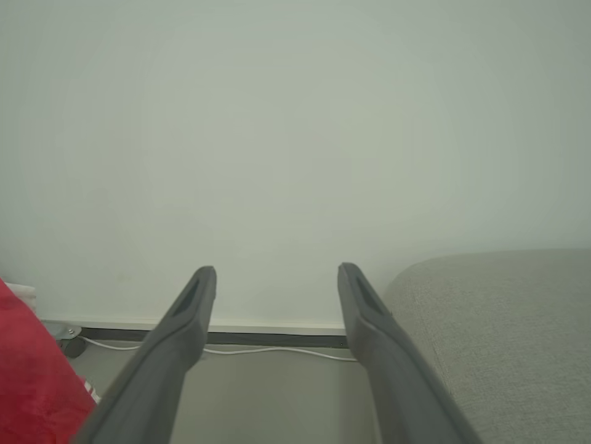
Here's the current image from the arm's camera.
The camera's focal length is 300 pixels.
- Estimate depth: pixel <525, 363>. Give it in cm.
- About 26.0 centimeters.
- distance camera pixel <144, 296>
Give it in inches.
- About 28.5 inches.
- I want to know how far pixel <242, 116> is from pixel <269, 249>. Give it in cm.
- About 26.3 centimeters.
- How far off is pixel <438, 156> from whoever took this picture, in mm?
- About 525 millimeters.
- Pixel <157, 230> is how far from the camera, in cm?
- About 63.2 centimeters.
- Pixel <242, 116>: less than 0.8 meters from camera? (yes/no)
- Yes.
